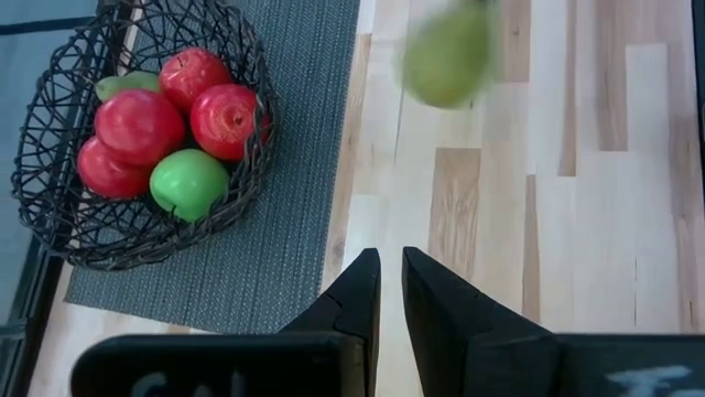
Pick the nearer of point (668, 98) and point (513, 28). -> It's point (668, 98).
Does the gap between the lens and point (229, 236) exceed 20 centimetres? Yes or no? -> Yes.
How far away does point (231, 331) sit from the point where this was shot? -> The camera is 40.1 centimetres from point (231, 331).
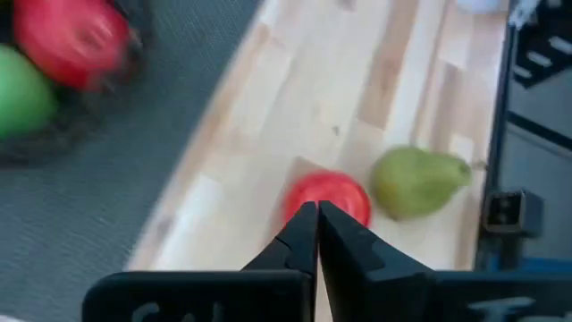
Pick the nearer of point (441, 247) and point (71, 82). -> It's point (71, 82).
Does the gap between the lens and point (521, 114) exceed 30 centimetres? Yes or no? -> Yes.
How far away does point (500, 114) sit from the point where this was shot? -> The camera is 39.4 centimetres from point (500, 114).
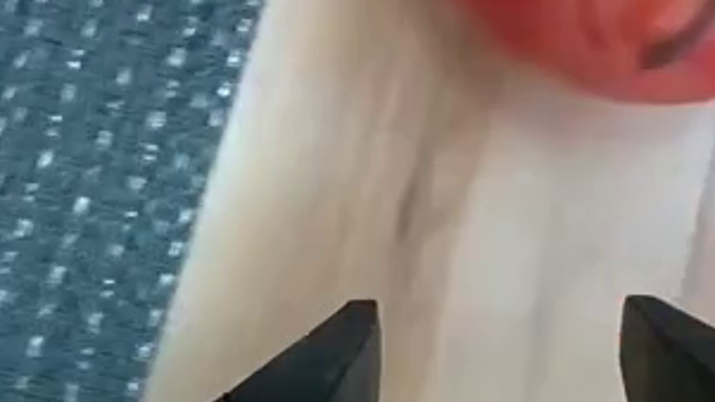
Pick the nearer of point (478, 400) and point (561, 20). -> It's point (561, 20).
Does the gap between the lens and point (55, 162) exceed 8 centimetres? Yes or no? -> Yes.
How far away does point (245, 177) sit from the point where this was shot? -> The camera is 12.4 centimetres from point (245, 177).
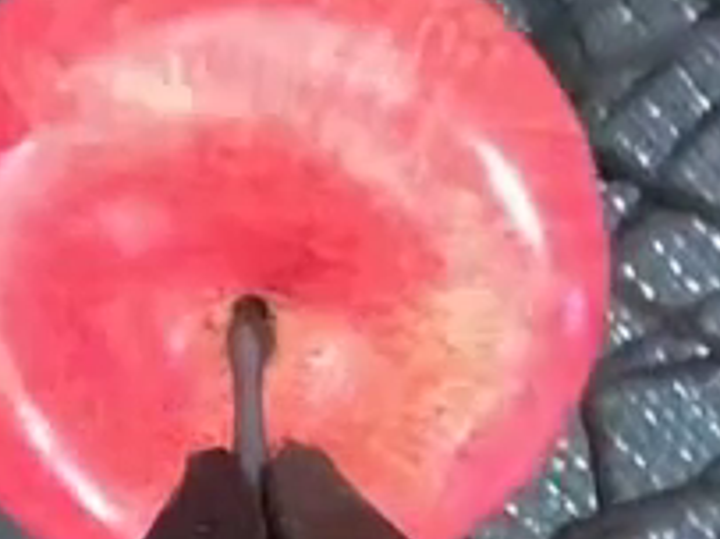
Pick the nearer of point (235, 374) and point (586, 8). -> It's point (235, 374).
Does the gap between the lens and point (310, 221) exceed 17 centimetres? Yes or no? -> No.
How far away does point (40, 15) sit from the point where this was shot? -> The camera is 11.0 centimetres from point (40, 15).
